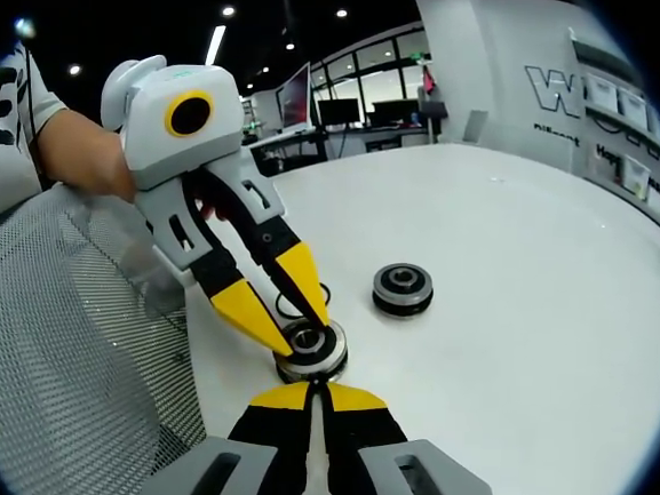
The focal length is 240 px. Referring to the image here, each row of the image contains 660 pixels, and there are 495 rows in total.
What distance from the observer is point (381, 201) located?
13.74 inches

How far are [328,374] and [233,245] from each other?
224 mm

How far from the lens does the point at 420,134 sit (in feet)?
6.069

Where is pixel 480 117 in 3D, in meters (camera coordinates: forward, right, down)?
(1.510, 1.256, -1.098)

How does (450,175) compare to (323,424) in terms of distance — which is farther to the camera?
(450,175)

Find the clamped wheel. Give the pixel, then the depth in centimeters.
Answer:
(311, 346), 12.1 centimeters

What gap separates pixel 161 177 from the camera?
10.2cm

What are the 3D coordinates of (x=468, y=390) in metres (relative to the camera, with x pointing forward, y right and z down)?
(0.098, 0.076, 0.074)

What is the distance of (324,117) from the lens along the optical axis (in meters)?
1.940

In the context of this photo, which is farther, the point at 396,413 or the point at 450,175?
the point at 450,175

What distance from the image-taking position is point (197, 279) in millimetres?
108

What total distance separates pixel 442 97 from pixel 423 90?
210 millimetres

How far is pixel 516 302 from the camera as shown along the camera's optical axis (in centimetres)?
14.2

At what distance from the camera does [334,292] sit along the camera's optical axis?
0.613ft

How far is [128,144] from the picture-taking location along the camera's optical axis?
0.072 m

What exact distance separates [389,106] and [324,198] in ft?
7.787

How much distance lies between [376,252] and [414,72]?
3226mm

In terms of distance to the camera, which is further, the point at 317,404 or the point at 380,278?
the point at 380,278
